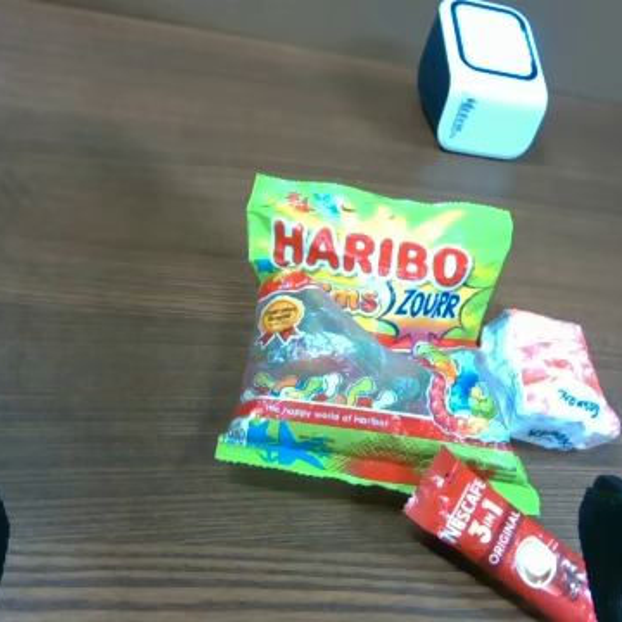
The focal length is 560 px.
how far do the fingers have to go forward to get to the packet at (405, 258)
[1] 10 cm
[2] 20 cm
[2] 20 cm
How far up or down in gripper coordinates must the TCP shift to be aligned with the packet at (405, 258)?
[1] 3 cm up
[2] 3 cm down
[2] 3 cm down
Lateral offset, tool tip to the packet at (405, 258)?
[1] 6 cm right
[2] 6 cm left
[1] 6 cm right
